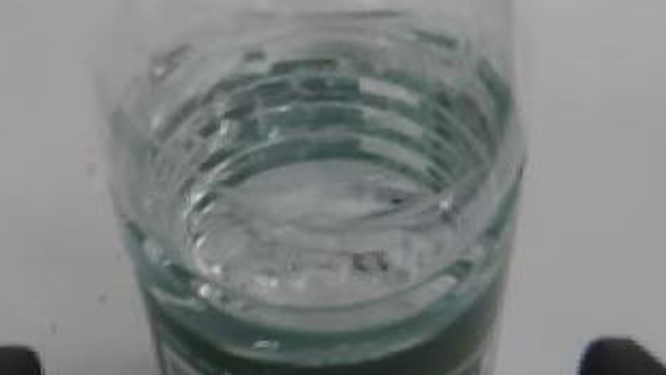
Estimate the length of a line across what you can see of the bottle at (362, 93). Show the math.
Real size: about 11.1 cm
Edges: (109, 119), (511, 79)
Size in pixels = sqrt((511 - 109)^2 + (119 - 79)^2) = 404 px
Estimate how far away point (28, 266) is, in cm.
25.4
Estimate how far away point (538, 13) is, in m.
0.31
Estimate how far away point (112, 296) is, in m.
0.25
